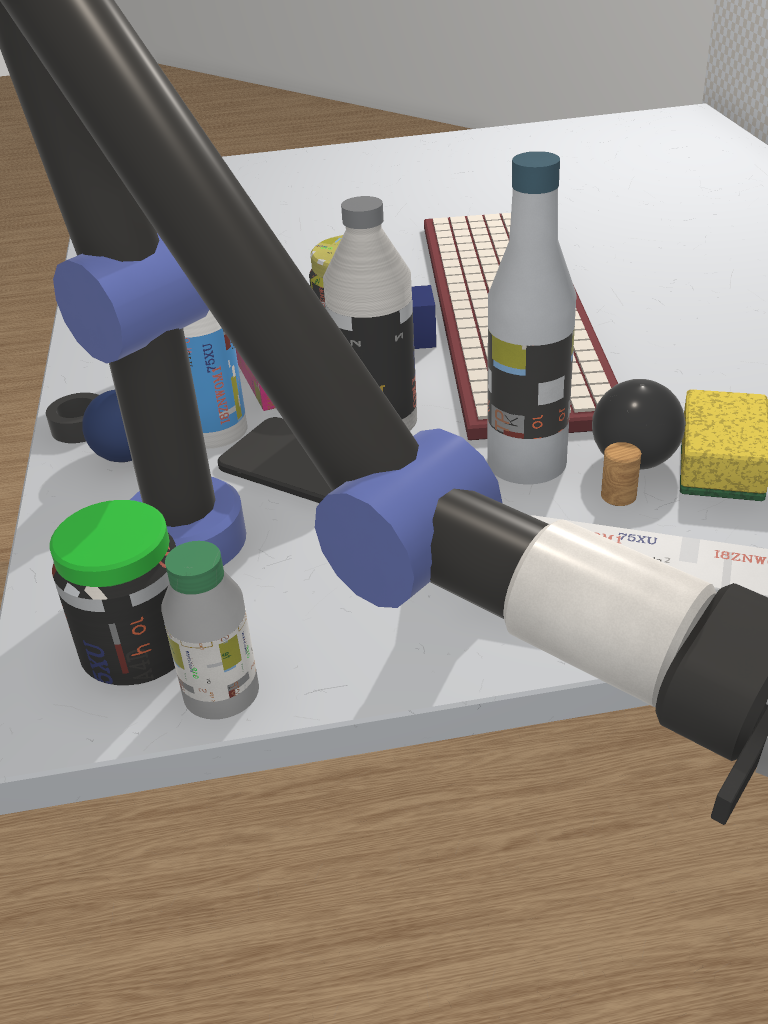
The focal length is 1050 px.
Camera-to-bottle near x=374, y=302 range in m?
0.767 m
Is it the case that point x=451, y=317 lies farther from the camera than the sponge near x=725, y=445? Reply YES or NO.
YES
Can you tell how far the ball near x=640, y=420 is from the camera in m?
0.743 m
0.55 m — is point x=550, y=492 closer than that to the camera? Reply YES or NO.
NO
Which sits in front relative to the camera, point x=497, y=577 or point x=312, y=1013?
point x=497, y=577
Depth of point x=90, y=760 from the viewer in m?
0.593 m
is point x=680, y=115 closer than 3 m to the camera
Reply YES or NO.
YES
